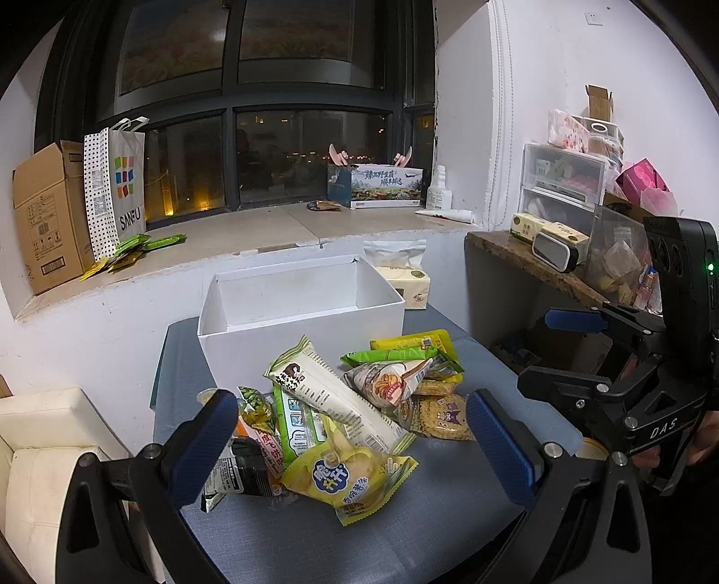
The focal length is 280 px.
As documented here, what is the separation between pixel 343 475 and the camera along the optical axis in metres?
0.219

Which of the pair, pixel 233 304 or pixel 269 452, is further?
pixel 233 304

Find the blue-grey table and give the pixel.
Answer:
[450, 530]

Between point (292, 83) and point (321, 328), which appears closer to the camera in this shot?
point (321, 328)

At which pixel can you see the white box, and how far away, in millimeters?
(297, 310), 550 millimeters

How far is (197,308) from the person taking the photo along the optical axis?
53.8 centimetres

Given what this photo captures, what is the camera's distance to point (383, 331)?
0.397 m

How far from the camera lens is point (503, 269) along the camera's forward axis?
0.936 metres

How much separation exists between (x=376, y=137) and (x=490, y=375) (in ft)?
3.527

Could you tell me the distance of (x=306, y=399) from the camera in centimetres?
28.7

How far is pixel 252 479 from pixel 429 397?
248 mm

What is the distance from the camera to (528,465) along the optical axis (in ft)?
0.197

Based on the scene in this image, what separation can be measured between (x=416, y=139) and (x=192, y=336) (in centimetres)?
111.3

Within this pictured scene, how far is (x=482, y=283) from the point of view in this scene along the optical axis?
0.915 m

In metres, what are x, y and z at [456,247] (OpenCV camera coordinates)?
(0.307, -0.192, 0.777)

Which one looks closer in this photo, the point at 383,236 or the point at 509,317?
the point at 383,236

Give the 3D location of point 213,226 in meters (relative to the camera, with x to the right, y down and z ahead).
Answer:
(-0.437, -0.262, 0.747)

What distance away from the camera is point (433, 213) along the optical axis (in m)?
0.850

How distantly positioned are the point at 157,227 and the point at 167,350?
2.180 ft
